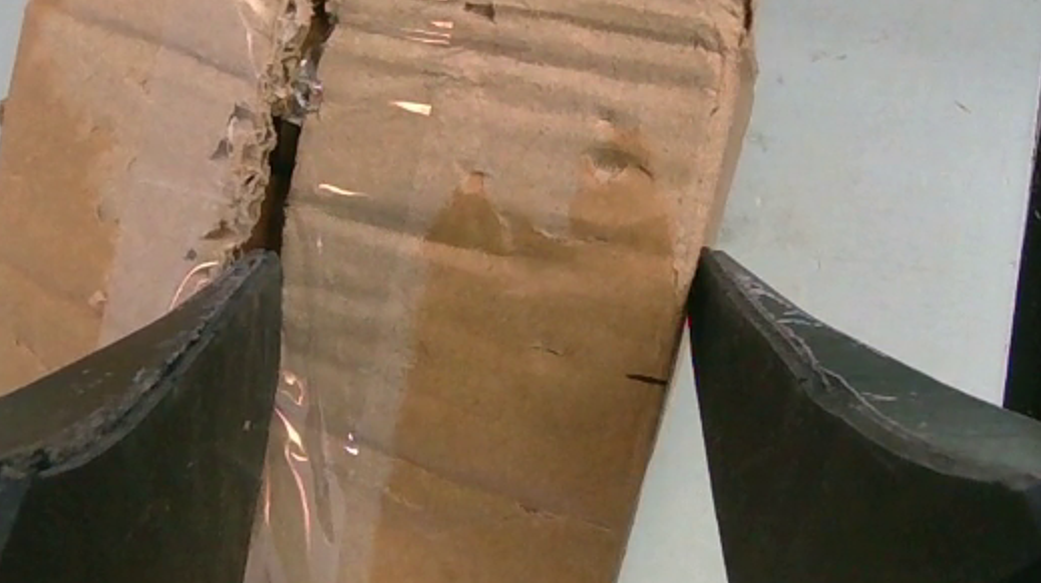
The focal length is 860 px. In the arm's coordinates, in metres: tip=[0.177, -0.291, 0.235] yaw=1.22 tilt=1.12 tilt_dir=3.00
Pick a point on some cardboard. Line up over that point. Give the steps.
Cardboard: pixel (526, 95)
Where the gripper would land: (491, 268)
Error right in the picture ≈ 0.014 m
Error up in the picture ≈ 0.024 m
Picture right, in the arm's axes = (cos(yaw), sin(yaw)) = (cos(1.22), sin(1.22)) = (0.344, 0.939)
Picture up, in the arm's axes = (-sin(yaw), cos(yaw)) = (-0.939, 0.344)
Move = error right · picture right + error up · picture up = 0.014 · (0.344, 0.939) + 0.024 · (-0.939, 0.344) = (-0.018, 0.021) m
Target = tip + move = (0.177, -0.291) + (-0.018, 0.021) = (0.159, -0.270) m
Length of the move = √((-0.018)² + 0.021²) = 0.028 m
Already lined up (within 0.02 m)? 0.028 ≥ 0.02, so no
